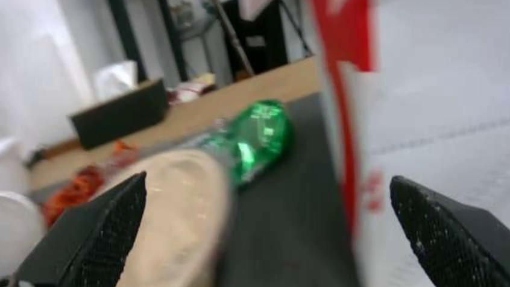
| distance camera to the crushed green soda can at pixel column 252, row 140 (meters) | 0.395 |
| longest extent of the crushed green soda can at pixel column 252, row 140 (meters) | 0.108 |
